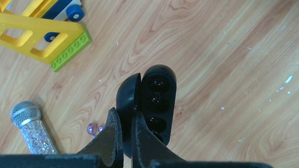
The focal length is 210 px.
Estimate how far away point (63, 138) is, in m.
0.373
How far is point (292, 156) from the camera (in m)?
0.209
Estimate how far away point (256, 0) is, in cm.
22.8
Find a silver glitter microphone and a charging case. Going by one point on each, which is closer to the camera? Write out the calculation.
Silver glitter microphone: at (30, 127), depth ≈ 36.2 cm
Charging case: at (158, 96), depth ≈ 14.4 cm
Depths: 14.4 < 36.2
Closer to the camera: charging case
